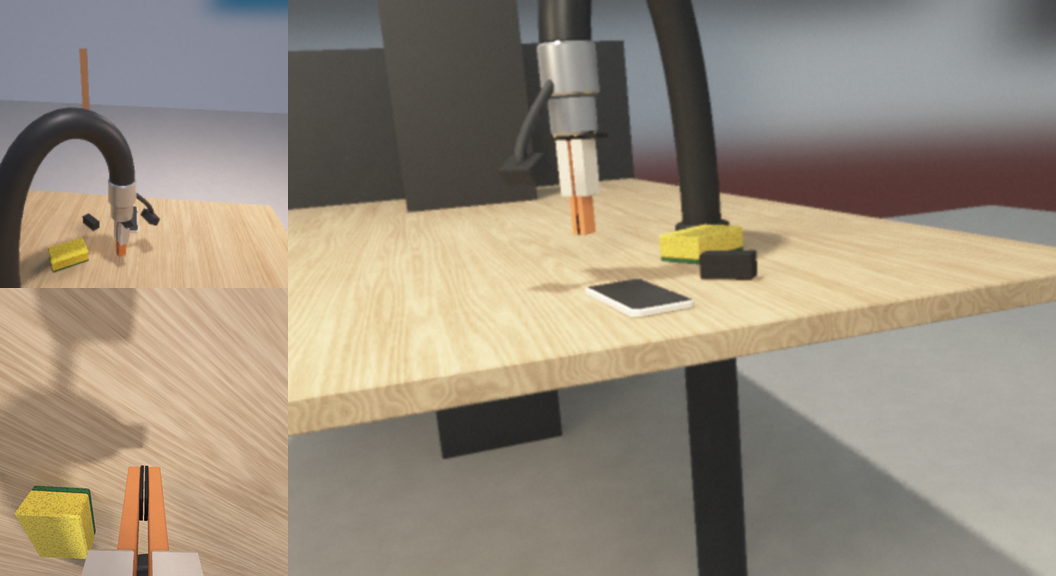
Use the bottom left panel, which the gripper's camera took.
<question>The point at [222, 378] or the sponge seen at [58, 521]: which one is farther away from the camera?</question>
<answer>the sponge seen at [58, 521]</answer>
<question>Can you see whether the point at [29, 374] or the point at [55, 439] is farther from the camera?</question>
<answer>the point at [55, 439]</answer>
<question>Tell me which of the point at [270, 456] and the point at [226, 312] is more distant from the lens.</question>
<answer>the point at [270, 456]</answer>
